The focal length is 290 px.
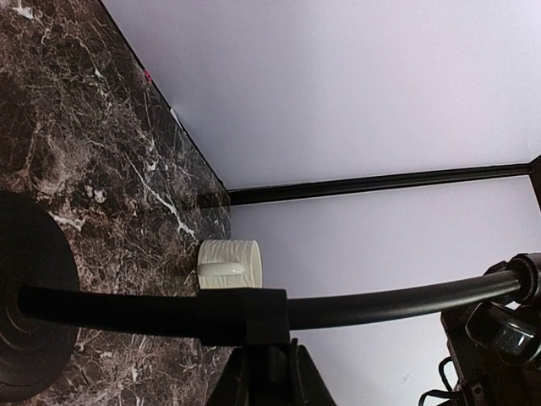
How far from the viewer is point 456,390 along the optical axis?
192 millimetres

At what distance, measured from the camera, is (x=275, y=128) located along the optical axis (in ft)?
1.614

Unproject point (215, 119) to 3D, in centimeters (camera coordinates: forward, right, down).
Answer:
(45.7, -7.7, -13.8)

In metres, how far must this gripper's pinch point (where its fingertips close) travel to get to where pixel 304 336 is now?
0.605

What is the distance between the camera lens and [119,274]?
0.757 feet

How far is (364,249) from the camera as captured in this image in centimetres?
68.2

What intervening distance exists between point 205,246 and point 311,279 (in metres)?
0.338

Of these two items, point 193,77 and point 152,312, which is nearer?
point 152,312

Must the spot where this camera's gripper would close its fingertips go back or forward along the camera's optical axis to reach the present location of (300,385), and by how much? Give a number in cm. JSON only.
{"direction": "back", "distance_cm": 2.9}

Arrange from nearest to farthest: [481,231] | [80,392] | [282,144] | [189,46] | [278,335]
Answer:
[278,335]
[80,392]
[189,46]
[282,144]
[481,231]

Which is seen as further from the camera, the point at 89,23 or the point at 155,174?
the point at 155,174

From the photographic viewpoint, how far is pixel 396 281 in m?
0.643

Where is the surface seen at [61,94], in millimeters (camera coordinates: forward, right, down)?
(168, -149, -81)

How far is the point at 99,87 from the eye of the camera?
0.217 m

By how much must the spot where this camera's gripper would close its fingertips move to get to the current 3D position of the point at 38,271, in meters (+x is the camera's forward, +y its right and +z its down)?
(0.028, -0.123, -0.018)

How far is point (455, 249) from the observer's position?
2.106ft

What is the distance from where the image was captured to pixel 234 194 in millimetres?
744

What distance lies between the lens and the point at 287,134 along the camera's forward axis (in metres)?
0.512

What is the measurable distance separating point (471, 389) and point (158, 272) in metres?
0.327

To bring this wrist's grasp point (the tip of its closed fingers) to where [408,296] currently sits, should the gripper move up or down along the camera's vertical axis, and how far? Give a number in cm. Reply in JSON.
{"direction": "up", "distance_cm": 1.8}

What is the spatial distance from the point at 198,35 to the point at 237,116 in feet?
0.561

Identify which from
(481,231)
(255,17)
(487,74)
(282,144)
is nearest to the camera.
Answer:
(255,17)

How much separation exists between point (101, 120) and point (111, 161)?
3.8cm

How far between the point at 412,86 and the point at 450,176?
42.4 cm

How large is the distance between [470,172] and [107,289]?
870 mm

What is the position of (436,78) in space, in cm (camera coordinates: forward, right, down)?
(36.5, 26.8, -19.4)

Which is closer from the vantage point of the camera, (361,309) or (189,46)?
(361,309)
